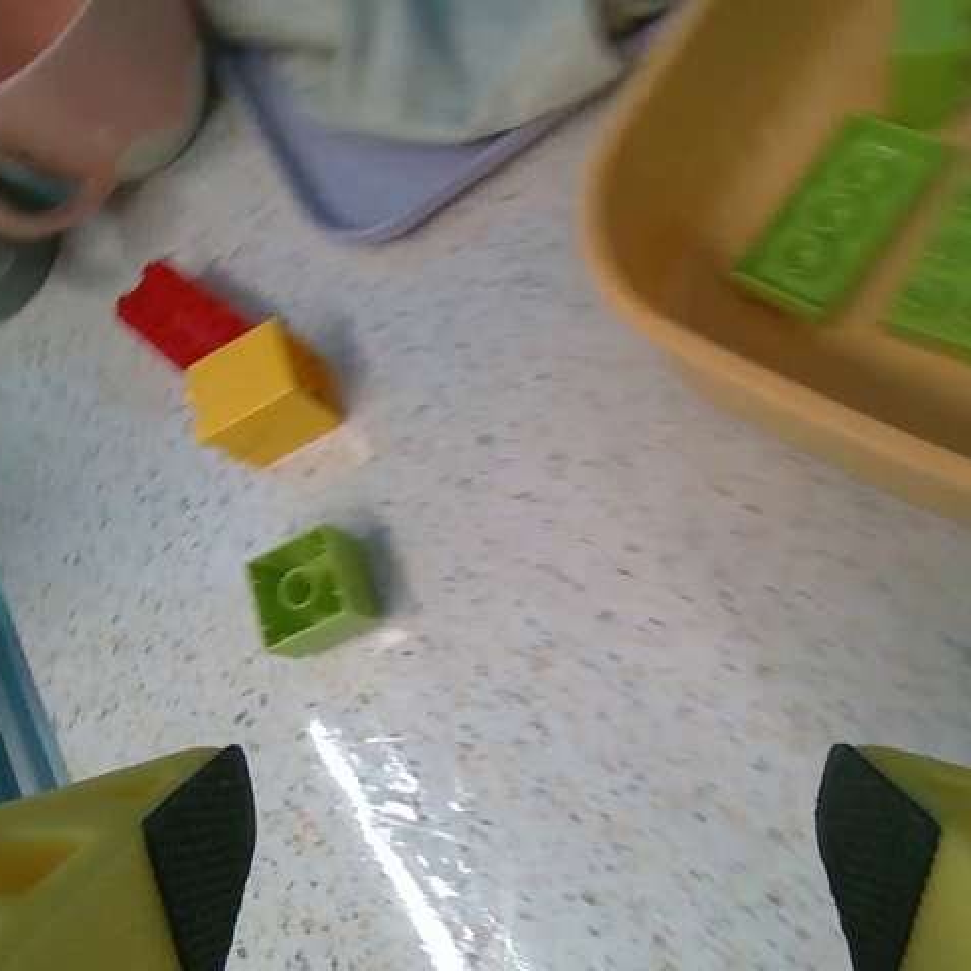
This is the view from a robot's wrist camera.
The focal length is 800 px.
Comparing the loose green brick seen at [312, 589] with the yellow brick seen at [263, 391], which one lies closer to the fingertips of the gripper?

The loose green brick

Would the red brick seen at [177, 314] need to move right to be level horizontally with the gripper, the gripper staying put? Yes or no?

Yes

Toward the loose green brick seen at [312, 589] in the image: is the red brick seen at [177, 314] moved up or down?

Down

Is it true that advancing the gripper 400mm would make its fingertips undershoot the red brick seen at [177, 314]? Yes or no?

No

